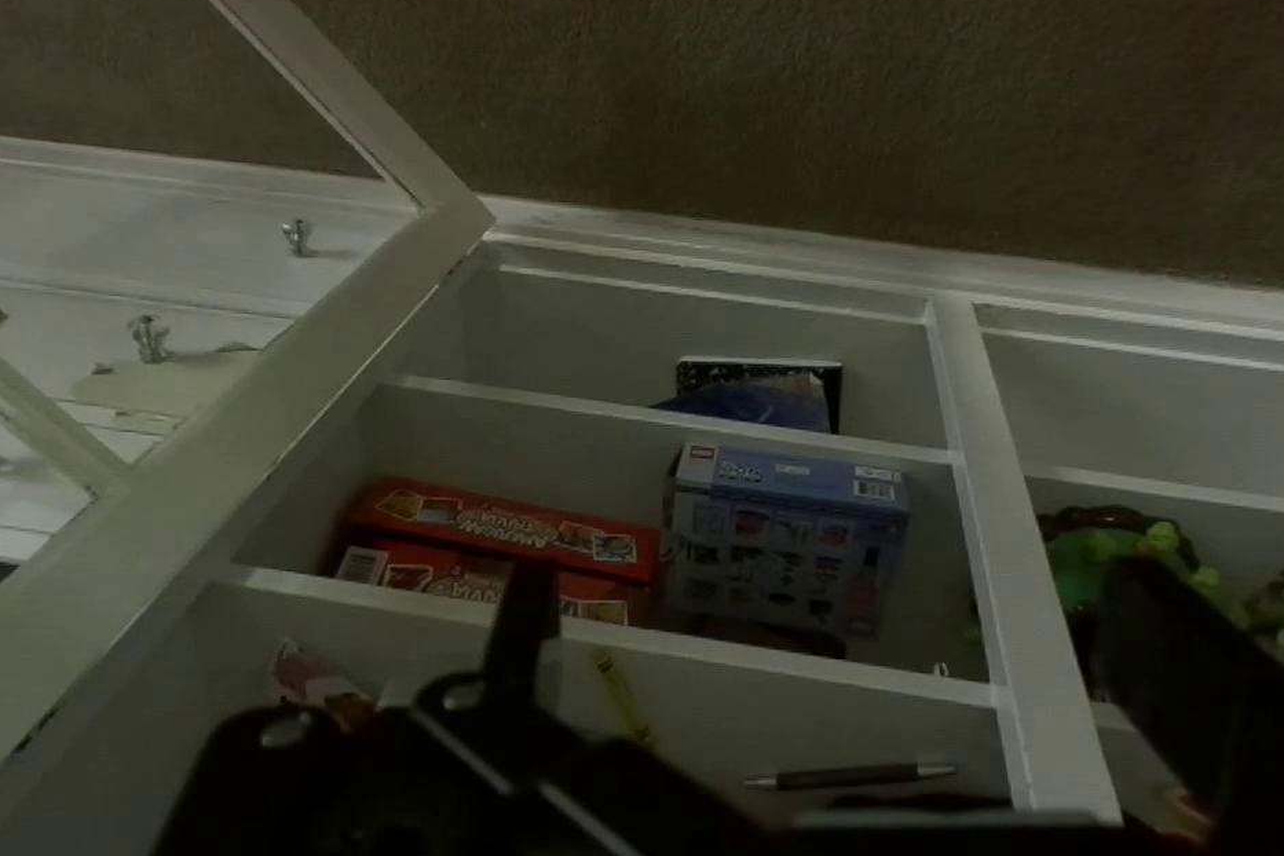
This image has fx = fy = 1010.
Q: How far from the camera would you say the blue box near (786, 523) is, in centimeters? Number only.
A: 84.0
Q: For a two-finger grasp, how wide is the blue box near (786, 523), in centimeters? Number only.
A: 19.7
